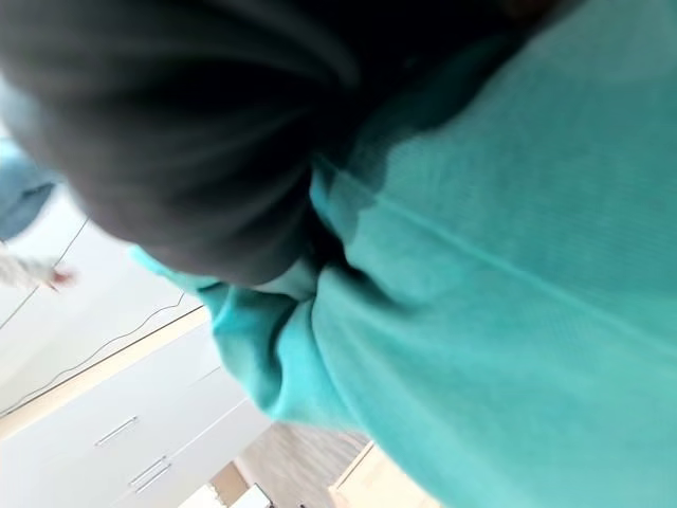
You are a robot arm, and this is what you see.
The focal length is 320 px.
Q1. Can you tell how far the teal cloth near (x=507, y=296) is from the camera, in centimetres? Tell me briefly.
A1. The teal cloth near (x=507, y=296) sits 5.7 cm from the camera.

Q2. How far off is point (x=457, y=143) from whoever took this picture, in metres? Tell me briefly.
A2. Point (x=457, y=143) sits 0.068 m from the camera.

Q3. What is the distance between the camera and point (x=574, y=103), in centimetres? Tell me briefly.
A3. Looking through the camera, point (x=574, y=103) is about 5.9 cm away.

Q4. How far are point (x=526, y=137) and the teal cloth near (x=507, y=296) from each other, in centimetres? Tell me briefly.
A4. Straight-line distance, point (x=526, y=137) to the teal cloth near (x=507, y=296): 3.3 cm.

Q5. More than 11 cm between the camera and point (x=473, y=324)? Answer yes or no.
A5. no

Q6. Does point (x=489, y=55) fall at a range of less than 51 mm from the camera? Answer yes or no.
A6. no

